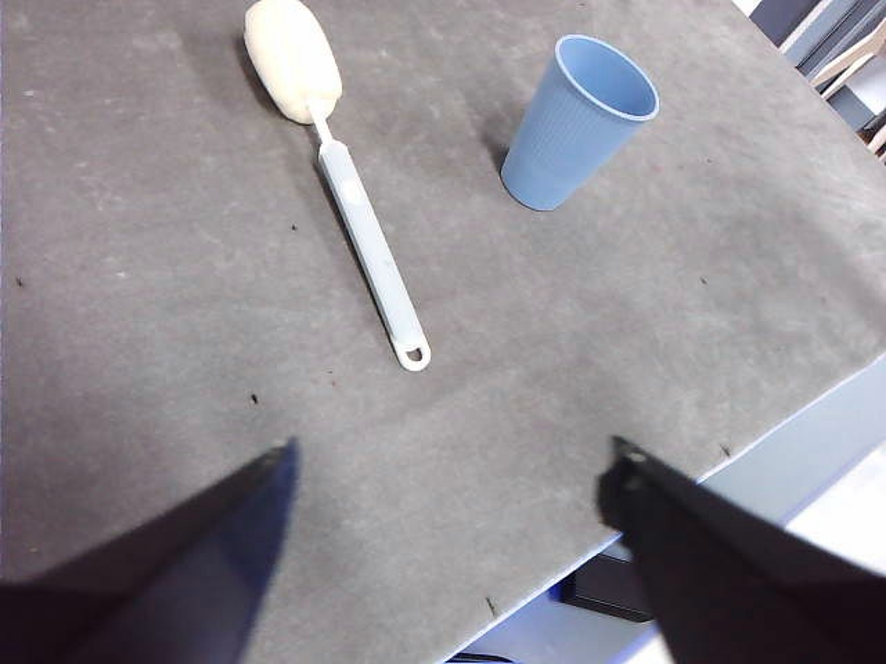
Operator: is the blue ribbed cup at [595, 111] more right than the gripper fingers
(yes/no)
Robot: Yes.
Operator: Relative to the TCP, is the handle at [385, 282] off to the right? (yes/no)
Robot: No.
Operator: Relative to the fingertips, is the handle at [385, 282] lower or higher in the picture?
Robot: Higher.
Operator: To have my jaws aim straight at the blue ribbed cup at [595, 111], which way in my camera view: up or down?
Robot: Up.
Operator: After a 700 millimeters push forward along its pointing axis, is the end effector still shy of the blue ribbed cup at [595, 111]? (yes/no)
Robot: No.
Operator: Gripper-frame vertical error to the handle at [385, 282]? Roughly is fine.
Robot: Down by 32 millimeters.
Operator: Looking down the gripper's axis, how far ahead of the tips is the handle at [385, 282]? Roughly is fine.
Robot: 250 millimeters.
